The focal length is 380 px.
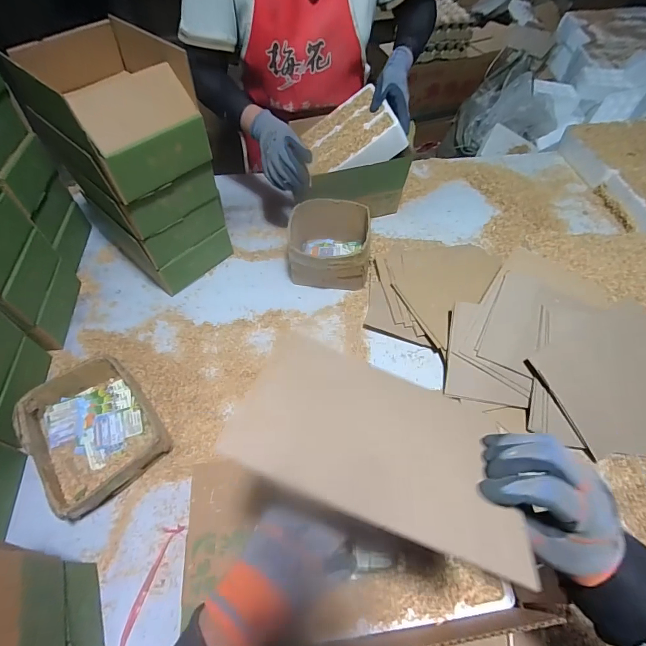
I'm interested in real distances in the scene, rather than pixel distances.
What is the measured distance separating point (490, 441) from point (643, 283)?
2.335 ft

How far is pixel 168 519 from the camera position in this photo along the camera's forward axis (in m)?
0.633

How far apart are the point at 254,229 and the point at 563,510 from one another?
911 millimetres

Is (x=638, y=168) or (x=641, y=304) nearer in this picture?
(x=641, y=304)

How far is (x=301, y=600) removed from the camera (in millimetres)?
335

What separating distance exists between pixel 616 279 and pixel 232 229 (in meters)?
0.903

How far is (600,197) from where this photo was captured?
1.066m

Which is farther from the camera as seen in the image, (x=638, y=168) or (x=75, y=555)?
(x=638, y=168)

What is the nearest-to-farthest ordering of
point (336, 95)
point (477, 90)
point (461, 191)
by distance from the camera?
point (336, 95), point (461, 191), point (477, 90)

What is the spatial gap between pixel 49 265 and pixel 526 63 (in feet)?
8.061

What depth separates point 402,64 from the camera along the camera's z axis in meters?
0.879

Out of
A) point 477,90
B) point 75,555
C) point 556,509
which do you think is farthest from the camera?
point 477,90

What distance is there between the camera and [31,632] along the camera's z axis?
1.359 feet

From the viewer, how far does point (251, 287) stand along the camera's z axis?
2.968ft

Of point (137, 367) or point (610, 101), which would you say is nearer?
point (137, 367)

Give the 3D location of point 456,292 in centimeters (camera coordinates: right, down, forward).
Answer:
(29.2, -6.7, 83.2)

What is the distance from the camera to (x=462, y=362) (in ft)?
2.411

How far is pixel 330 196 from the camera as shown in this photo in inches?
38.34

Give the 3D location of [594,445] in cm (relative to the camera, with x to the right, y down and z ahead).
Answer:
(47.5, 21.4, 66.4)

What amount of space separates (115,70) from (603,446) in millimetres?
1159

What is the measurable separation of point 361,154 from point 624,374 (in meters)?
0.684

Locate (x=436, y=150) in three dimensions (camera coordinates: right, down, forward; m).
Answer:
(0.670, -1.014, 2.235)

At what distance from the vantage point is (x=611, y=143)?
109.6 cm
